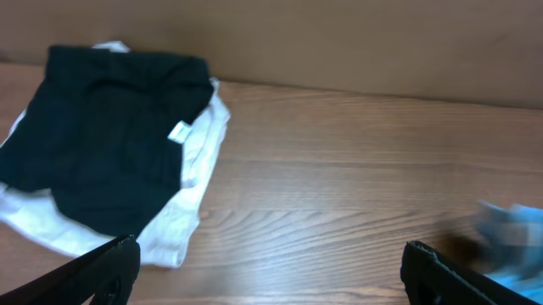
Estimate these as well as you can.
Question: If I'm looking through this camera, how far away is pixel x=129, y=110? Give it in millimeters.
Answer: 371

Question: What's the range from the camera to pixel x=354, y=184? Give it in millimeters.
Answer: 503

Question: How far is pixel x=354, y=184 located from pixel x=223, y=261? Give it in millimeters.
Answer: 262

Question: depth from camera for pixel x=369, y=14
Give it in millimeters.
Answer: 388

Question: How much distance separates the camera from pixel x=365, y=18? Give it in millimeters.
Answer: 393

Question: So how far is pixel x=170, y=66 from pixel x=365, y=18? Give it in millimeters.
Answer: 290

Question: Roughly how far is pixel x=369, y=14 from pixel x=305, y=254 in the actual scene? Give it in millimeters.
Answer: 370

